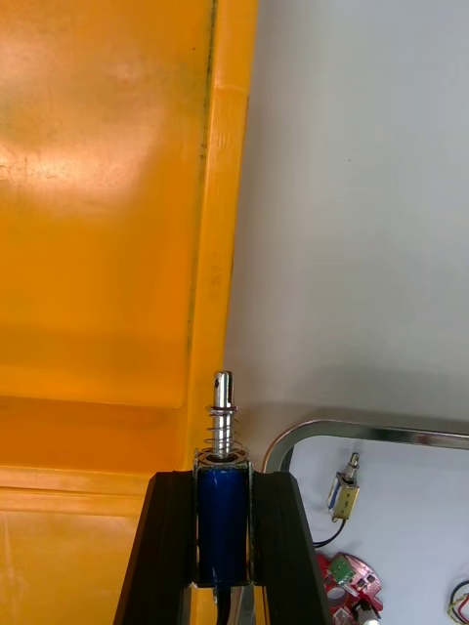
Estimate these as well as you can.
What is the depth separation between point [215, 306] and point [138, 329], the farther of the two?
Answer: 2.8 in.
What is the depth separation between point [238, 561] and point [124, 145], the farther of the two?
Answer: 5.6 in.
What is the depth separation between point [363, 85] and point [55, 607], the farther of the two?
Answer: 3.5 in.
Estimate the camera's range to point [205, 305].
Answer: 7.5 in.
